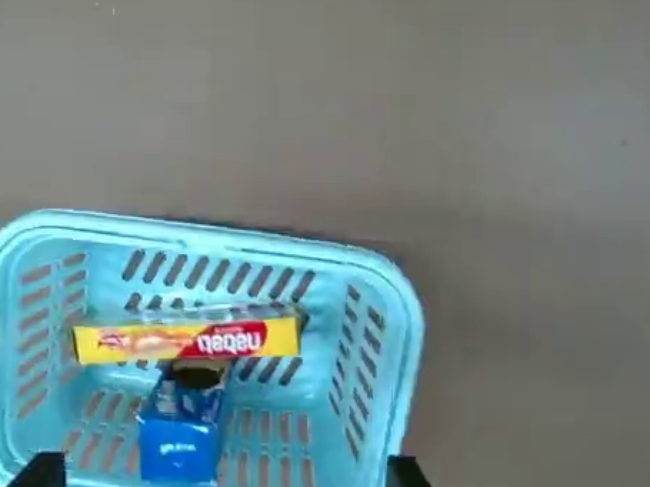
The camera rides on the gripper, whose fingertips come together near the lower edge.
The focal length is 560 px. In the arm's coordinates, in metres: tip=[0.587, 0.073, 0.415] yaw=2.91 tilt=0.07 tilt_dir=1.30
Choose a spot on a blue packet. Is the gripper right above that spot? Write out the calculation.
Blue packet: at (185, 412)
Where the gripper would land: (257, 253)
Error right in the image: about -0.055 m
Error up in the image: about -0.102 m
Image right, in the arm's axes = (cos(yaw), sin(yaw)) = (cos(2.91), sin(2.91)) = (-0.973, 0.230)
Image up, in the arm's axes = (-sin(yaw), cos(yaw)) = (-0.230, -0.973)
Move = error right * image right + error up * image up = -0.055 * (-0.973, 0.230) + (-0.102) * (-0.230, -0.973) = (0.077, 0.087) m
Target = tip + move = (0.587, 0.073) + (0.077, 0.087) = (0.664, 0.160) m
Length of the move = sqrt(0.077^2 + 0.087^2) = 0.116 m
Lined up (within 0.02 m)? 0.116 >= 0.02, so no
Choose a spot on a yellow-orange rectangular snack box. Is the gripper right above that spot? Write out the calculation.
Yellow-orange rectangular snack box: at (260, 330)
Where the gripper would land: (257, 253)
Error right in the image: about 0.004 m
Error up in the image: about -0.053 m
Image right, in the arm's axes = (cos(yaw), sin(yaw)) = (cos(2.91), sin(2.91)) = (-0.973, 0.230)
Image up, in the arm's axes = (-sin(yaw), cos(yaw)) = (-0.230, -0.973)
Move = error right * image right + error up * image up = 0.004 * (-0.973, 0.230) + (-0.053) * (-0.230, -0.973) = (0.008, 0.052) m
Target = tip + move = (0.587, 0.073) + (0.008, 0.052) = (0.595, 0.125) m
Length of the move = sqrt(0.008^2 + 0.052^2) = 0.053 m
Lined up (within 0.02 m)? 0.053 >= 0.02, so no
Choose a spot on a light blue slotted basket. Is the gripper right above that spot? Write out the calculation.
Light blue slotted basket: at (320, 416)
Where the gripper would land: (257, 253)
Error right in the image: about 0.064 m
Error up in the image: about -0.165 m
Image right, in the arm's axes = (cos(yaw), sin(yaw)) = (cos(2.91), sin(2.91)) = (-0.973, 0.230)
Image up, in the arm's axes = (-sin(yaw), cos(yaw)) = (-0.230, -0.973)
Move = error right * image right + error up * image up = 0.064 * (-0.973, 0.230) + (-0.165) * (-0.230, -0.973) = (-0.024, 0.175) m
Target = tip + move = (0.587, 0.073) + (-0.024, 0.175) = (0.563, 0.248) m
Length of the move = sqrt((-0.024)^2 + 0.175^2) = 0.177 m
Lined up (within 0.02 m)? 0.177 >= 0.02, so no
